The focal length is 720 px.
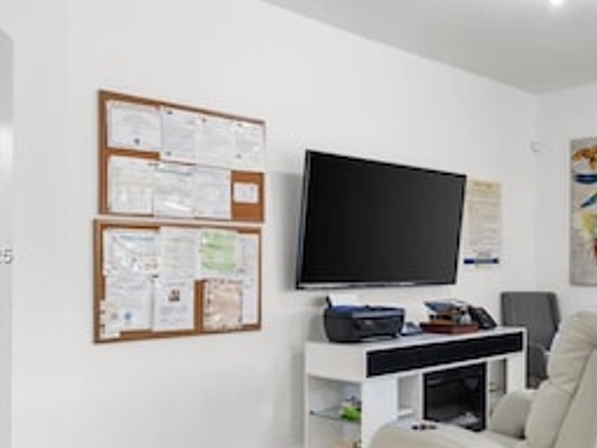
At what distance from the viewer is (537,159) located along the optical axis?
20.3ft

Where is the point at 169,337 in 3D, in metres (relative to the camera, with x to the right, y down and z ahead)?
(-0.65, 0.60, 3.99)

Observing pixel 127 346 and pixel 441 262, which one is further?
pixel 441 262

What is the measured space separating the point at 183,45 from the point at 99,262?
49.6 inches

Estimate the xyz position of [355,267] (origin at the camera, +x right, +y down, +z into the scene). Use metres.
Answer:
(0.39, 0.28, 4.68)

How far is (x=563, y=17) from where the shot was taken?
14.1 ft

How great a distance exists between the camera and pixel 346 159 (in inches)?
179

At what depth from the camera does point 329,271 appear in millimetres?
4543

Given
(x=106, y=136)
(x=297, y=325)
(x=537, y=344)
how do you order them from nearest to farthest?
(x=106, y=136)
(x=297, y=325)
(x=537, y=344)

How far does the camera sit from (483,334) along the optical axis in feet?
15.5

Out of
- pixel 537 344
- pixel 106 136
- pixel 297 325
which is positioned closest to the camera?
pixel 106 136

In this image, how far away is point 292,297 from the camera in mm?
4536

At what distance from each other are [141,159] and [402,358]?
5.86ft

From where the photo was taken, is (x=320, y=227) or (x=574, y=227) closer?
(x=320, y=227)

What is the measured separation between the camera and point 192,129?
4.11 meters

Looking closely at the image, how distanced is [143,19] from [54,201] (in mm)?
1107

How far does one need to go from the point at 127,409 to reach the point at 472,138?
334 cm

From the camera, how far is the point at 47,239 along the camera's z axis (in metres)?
3.54

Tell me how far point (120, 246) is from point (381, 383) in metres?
1.59

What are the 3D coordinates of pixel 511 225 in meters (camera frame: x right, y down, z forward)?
(1.85, 0.01, 5.98)

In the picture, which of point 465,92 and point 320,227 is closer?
point 320,227

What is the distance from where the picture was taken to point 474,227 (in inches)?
224

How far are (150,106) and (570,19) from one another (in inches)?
101
